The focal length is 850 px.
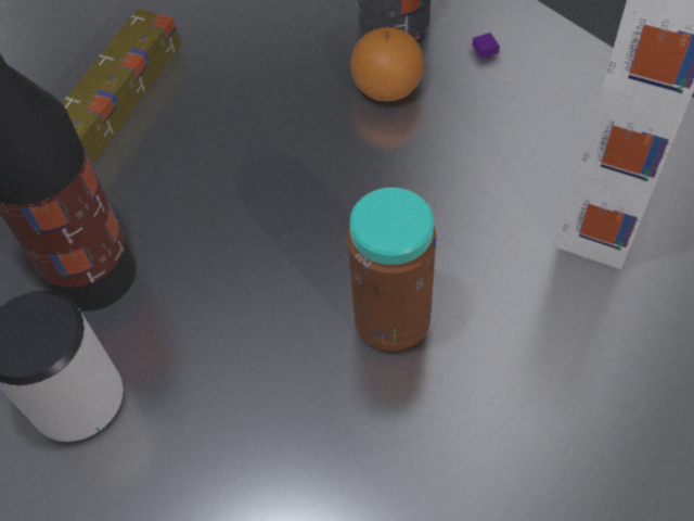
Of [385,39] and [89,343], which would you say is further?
[385,39]

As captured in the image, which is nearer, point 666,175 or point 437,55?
point 666,175

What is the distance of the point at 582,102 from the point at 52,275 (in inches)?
20.23

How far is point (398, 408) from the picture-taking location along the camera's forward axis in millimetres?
663

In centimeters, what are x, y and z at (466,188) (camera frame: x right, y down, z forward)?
(10.9, -6.6, 77.8)

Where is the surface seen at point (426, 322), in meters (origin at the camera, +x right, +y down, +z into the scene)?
(0.063, 0.049, 0.677)

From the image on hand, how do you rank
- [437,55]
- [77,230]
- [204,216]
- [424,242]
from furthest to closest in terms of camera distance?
[437,55], [204,216], [77,230], [424,242]

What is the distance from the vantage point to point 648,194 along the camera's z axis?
2.091ft

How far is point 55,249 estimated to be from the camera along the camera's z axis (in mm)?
647

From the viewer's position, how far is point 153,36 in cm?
85.2

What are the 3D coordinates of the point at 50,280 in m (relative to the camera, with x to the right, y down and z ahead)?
(-0.240, 0.016, 0.690)

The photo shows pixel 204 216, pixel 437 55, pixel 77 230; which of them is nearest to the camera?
pixel 77 230

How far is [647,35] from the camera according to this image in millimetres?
528

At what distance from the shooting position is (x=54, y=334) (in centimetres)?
58.7

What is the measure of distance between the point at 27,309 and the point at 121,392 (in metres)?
0.112

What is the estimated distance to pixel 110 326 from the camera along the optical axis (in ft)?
2.350

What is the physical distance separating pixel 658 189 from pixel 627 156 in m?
0.170

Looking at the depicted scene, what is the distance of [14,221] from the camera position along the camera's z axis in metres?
0.621

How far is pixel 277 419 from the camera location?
2.176 ft

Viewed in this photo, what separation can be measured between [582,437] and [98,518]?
36.5 cm

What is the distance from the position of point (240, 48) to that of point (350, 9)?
0.420 ft

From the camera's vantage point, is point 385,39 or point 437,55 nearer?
point 385,39

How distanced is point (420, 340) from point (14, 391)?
1.002ft
